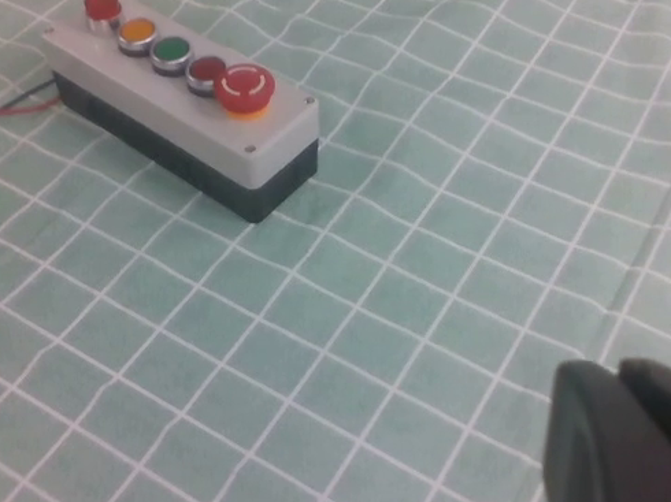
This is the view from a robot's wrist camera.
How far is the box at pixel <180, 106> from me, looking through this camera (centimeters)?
I'd estimate 53.7 centimeters.
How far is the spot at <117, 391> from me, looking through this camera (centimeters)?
I'd estimate 47.9 centimeters.
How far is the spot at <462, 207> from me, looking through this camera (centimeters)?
I'd estimate 57.8 centimeters.
